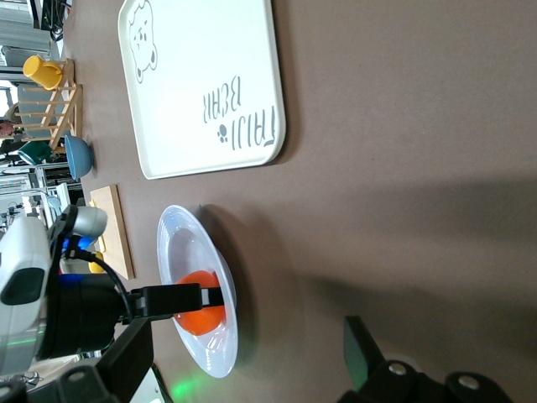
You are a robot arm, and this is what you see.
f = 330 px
The remaining forward travel before the fingers are even with the orange is 201 millimetres.
The alignment correction needed for the orange in the end effector's frame is 71 millimetres to the left and 103 millimetres down.
Straight-line range from the fingertips to the plate at <187, 251>: 304 millimetres.
